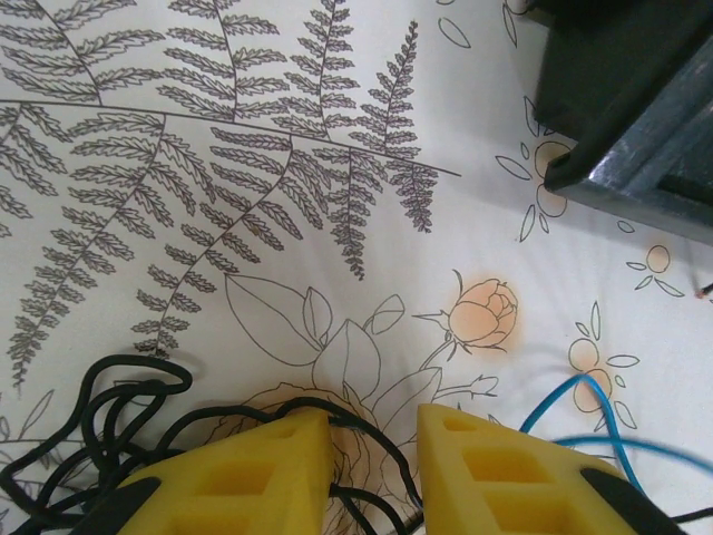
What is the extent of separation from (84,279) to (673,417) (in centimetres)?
15.2

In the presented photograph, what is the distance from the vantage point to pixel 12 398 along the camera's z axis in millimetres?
78

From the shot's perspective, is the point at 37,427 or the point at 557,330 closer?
the point at 37,427

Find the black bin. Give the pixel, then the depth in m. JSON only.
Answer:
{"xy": [624, 101], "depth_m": 0.068}

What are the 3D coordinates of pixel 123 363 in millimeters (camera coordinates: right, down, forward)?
(-45, 18, 83)

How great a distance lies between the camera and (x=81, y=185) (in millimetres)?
82

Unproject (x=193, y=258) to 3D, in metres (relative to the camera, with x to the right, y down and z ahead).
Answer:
(-0.034, -0.002, 0.087)

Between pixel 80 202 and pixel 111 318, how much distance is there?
23 millimetres

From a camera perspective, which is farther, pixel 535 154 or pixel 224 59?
pixel 535 154

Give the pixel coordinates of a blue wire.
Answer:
(550, 399)

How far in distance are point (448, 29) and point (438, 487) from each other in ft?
0.328

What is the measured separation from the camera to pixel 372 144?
9.8 cm

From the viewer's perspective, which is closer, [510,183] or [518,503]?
[518,503]

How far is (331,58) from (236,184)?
35 mm

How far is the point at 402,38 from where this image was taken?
10.1 centimetres

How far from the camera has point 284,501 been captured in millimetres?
60

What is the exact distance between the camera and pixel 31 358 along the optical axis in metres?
0.079

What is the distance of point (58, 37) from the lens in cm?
8.1

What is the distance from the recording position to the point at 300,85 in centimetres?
9.4
